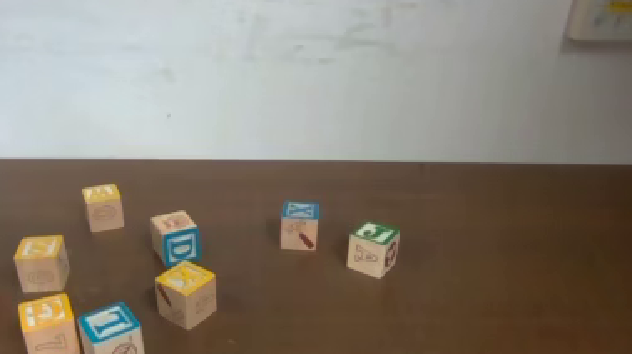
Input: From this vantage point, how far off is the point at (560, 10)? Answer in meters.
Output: Close to 0.593 meters.
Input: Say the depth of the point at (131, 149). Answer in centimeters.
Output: Its depth is about 60.7 centimeters.
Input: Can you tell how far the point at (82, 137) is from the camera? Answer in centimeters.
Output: 59.5 centimeters or so.
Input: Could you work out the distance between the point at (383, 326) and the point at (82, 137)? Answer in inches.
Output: Approximately 16.1 inches.
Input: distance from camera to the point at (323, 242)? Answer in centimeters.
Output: About 47.2 centimeters from the camera.
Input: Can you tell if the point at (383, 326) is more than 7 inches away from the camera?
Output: Yep.
